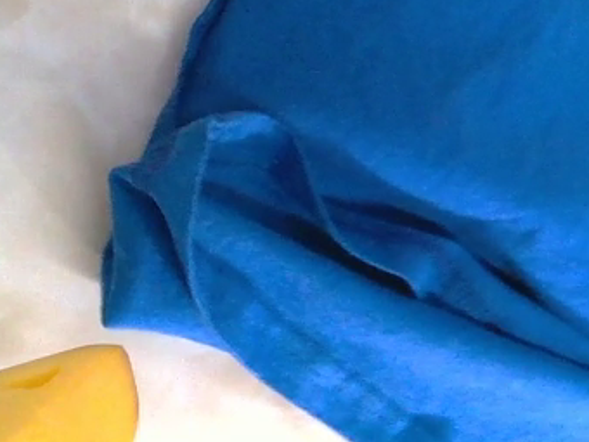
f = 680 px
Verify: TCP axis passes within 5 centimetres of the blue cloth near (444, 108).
Yep.
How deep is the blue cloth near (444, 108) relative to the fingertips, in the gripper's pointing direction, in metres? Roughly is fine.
0.13 metres.
